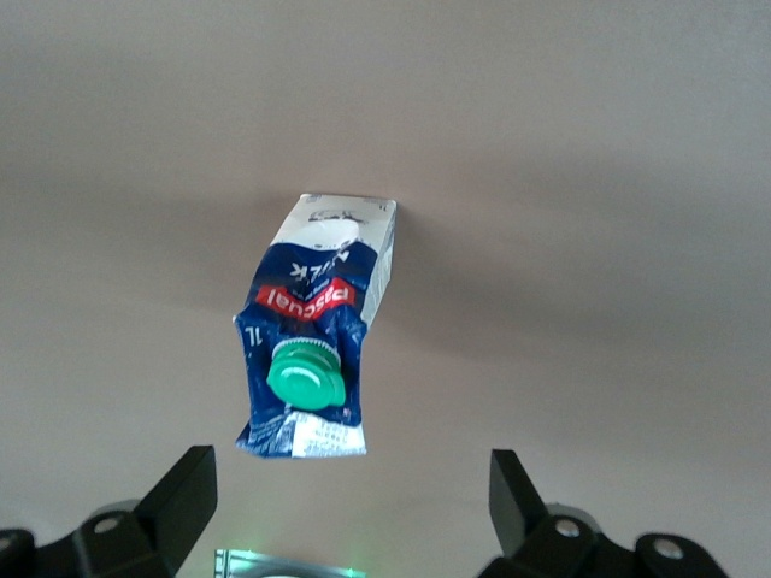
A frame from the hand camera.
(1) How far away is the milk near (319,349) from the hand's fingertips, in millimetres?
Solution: 53 millimetres from the fingertips.
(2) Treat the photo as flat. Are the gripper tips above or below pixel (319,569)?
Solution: The gripper tips appear above pixel (319,569) in the photo.
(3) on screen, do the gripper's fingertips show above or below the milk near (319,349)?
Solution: In the photo, the gripper's fingertips are below the milk near (319,349).
